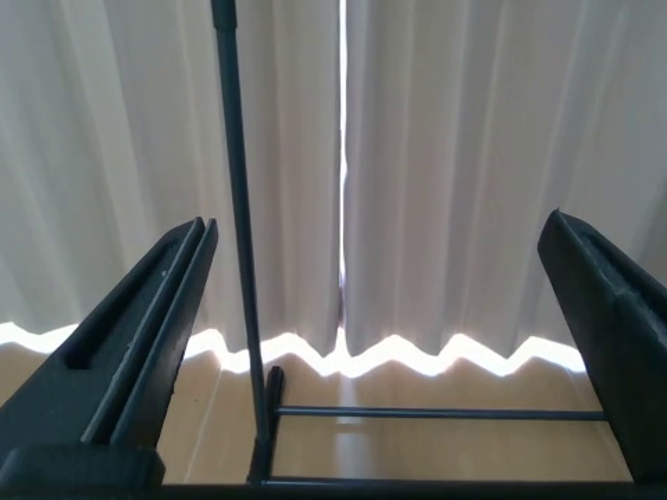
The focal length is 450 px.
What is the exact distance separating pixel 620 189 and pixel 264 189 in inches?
26.95

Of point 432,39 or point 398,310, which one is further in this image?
point 398,310

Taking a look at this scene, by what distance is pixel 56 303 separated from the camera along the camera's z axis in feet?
3.579

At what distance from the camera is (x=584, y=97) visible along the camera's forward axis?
0.762 metres

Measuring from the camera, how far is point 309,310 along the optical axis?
1036 millimetres

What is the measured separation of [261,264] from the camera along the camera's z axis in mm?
973

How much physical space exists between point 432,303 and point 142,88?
0.711 metres

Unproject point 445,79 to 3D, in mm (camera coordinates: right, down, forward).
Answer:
(191, -290, 763)

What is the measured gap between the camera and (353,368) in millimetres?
1045

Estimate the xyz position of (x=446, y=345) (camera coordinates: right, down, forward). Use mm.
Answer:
(270, 226, 1062)

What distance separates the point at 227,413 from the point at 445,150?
0.683 meters

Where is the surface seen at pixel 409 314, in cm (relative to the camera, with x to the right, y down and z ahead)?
(17.5, 14.8, 103.0)

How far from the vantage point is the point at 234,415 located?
0.937m

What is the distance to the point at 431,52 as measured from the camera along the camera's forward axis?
751 mm

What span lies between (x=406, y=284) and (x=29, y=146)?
31.67 inches

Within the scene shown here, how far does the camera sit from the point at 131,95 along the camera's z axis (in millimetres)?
802

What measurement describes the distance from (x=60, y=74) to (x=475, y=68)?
28.87 inches

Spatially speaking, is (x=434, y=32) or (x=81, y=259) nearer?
(x=434, y=32)

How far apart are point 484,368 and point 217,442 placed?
1.991ft

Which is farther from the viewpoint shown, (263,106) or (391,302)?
(391,302)

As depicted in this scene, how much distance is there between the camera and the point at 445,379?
1.016 meters
